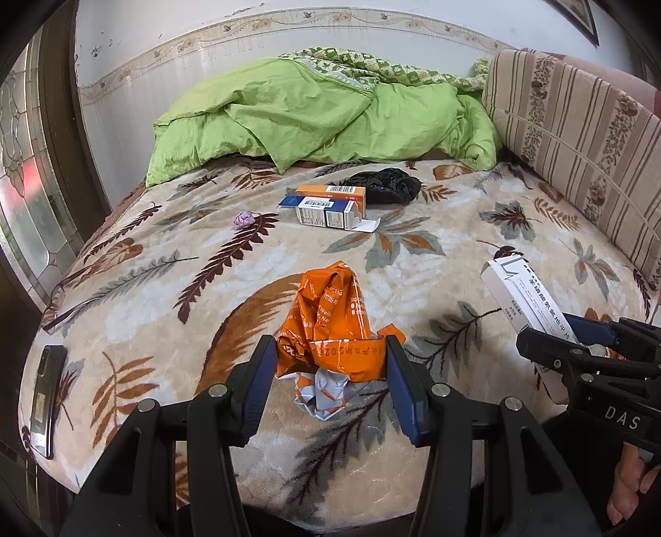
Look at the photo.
From the camera's point of view, how much farther is the surface at (541, 263) than the surface at (505, 367)?
about 0.095 m
From the camera's point of view, how much farther is the surface at (305, 67) than the surface at (494, 250)?
about 0.252 m
From the camera's point of view, how much farther is the surface at (245, 296) than the surface at (401, 448)?
about 0.117 m
I want to know how far the surface at (404, 446) is from the camera.
about 0.144 m
how far is it the surface at (404, 446) to the surface at (305, 67)
about 0.844 m
Estimate how far the surface at (541, 263) lies from the surface at (401, 448) in the physical scene.
about 0.315 m
